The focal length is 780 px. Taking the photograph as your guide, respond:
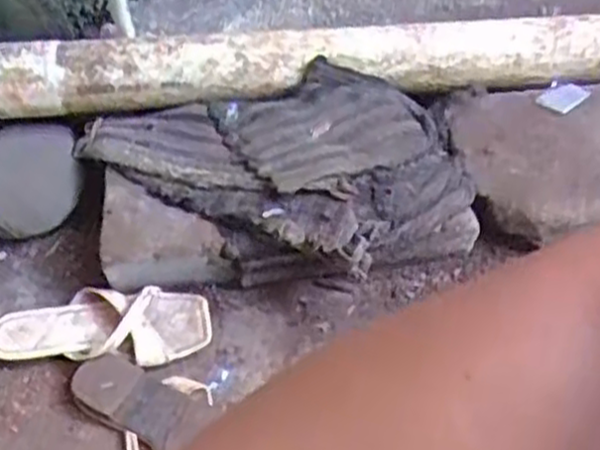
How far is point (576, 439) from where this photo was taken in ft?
0.672

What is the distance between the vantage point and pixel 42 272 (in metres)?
0.977

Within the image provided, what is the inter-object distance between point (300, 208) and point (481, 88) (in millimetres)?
302

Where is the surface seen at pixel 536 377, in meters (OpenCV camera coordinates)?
(0.060, 0.039, 0.202)

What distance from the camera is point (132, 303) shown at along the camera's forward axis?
874mm

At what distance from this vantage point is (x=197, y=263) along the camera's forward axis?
86.9 cm

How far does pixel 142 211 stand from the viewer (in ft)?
2.932

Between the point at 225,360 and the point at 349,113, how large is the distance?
1.089 ft

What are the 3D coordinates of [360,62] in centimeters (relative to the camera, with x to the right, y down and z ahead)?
(7.8, -20.9, 100.3)

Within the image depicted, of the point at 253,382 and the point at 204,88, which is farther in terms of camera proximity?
the point at 204,88

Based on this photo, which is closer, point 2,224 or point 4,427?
point 4,427

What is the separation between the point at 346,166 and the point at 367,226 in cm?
8.4

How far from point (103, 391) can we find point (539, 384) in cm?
66.2

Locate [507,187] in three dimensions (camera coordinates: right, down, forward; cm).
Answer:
(23.5, -4.2, 89.4)

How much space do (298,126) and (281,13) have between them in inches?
10.54

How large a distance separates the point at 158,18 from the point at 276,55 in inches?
8.29

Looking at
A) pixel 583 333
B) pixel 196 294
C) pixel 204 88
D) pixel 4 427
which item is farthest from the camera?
pixel 204 88

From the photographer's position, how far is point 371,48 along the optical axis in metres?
1.002

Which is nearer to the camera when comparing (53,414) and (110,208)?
(53,414)

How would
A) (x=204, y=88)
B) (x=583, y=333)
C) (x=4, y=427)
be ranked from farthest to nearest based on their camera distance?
(x=204, y=88), (x=4, y=427), (x=583, y=333)

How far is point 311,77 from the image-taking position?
983 millimetres

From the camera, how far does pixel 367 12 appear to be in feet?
3.745

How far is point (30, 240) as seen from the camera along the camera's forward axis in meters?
0.971
